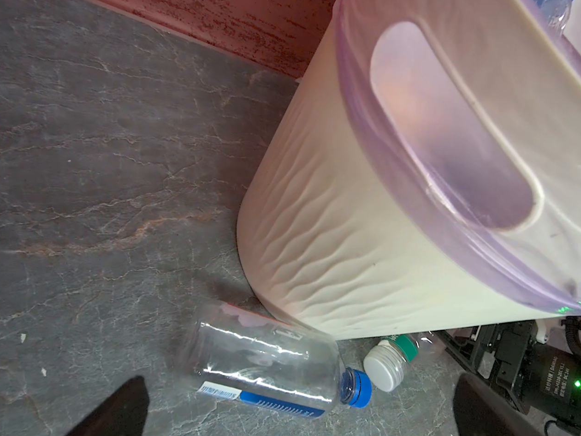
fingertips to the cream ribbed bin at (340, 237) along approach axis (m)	0.10
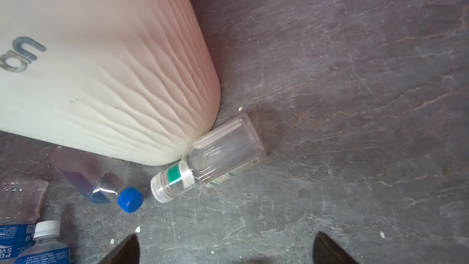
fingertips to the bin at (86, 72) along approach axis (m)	0.07
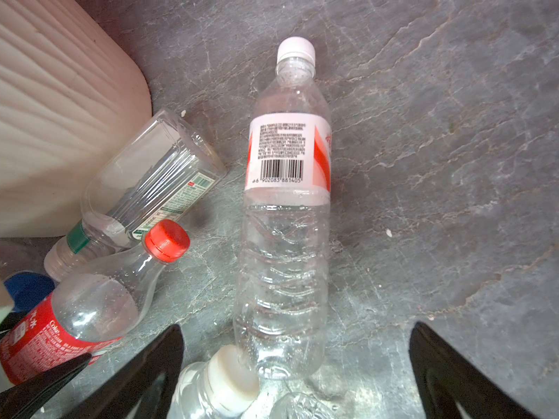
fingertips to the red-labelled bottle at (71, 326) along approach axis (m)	0.05
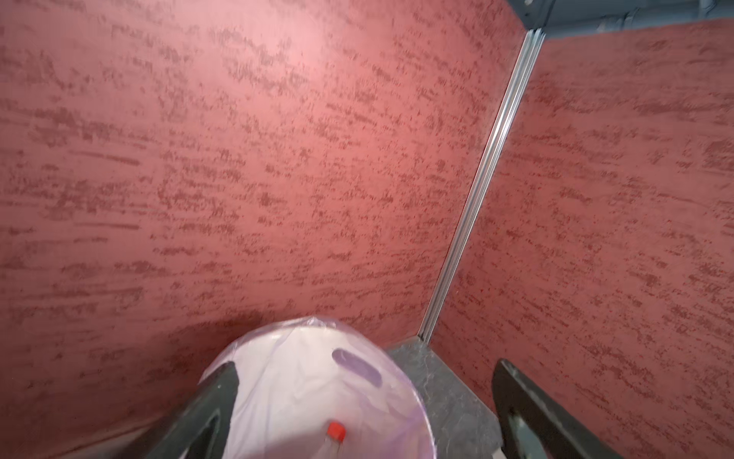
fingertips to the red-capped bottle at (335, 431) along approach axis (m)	0.17
